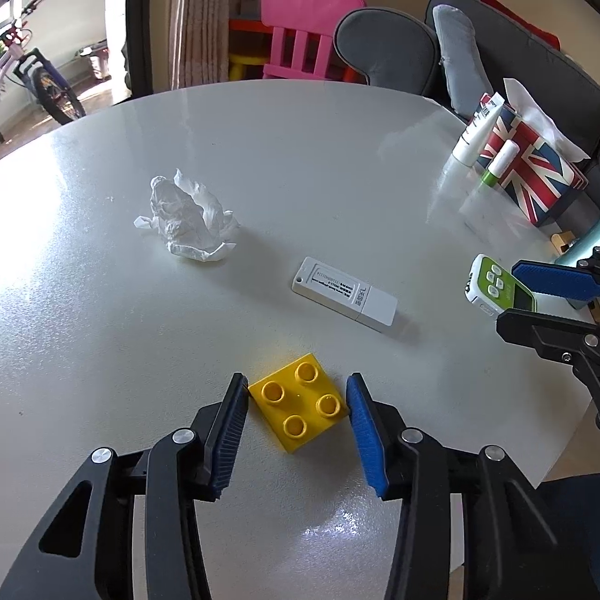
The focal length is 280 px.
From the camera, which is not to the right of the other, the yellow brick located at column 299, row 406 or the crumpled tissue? The crumpled tissue.
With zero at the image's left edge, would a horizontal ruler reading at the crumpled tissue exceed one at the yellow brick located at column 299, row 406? No.
